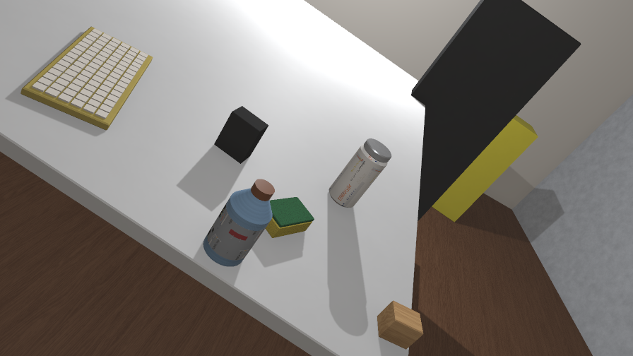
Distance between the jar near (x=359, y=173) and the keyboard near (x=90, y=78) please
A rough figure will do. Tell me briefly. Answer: Roughly 52 centimetres in a straight line.
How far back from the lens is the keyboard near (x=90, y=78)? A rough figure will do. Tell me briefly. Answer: 80 centimetres.
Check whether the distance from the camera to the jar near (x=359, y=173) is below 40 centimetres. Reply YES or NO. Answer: NO
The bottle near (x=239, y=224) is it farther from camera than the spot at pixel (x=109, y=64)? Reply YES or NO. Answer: NO
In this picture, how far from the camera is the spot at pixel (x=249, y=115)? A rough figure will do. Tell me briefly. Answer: It's roughly 87 centimetres from the lens.
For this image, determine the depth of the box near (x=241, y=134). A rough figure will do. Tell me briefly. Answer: Maybe 86 centimetres.
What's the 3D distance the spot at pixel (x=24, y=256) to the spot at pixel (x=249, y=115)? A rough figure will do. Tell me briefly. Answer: Approximately 113 centimetres.
